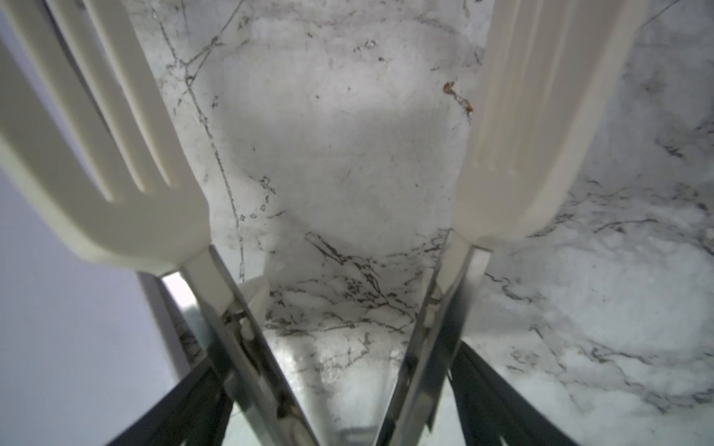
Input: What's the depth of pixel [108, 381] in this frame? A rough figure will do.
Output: 11 cm
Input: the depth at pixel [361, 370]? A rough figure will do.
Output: 12 cm
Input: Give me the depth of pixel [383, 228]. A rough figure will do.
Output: 11 cm
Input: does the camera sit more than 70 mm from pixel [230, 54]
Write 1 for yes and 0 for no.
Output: 1
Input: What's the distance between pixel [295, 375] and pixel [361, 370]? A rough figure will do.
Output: 3 cm
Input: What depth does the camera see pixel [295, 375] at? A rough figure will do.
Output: 11 cm
